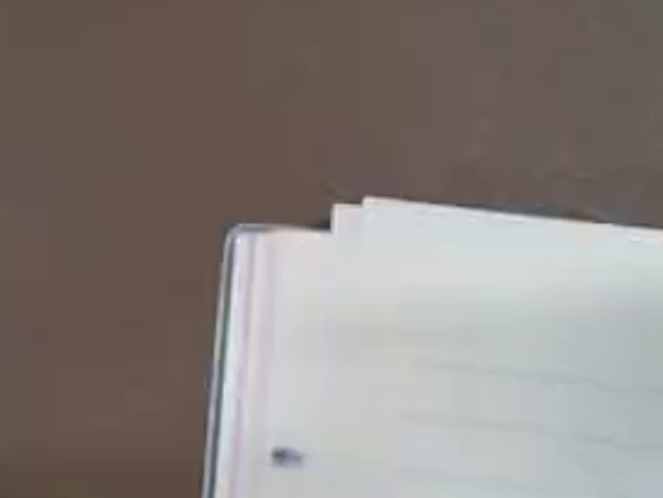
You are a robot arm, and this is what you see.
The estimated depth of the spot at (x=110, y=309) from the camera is 14.5 centimeters.
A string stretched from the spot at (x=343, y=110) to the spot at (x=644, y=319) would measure 5.4 centimeters.
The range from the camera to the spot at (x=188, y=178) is 14.9 centimeters.
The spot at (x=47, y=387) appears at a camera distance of 14.3 centimeters.
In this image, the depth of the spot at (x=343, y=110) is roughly 15.1 centimeters.
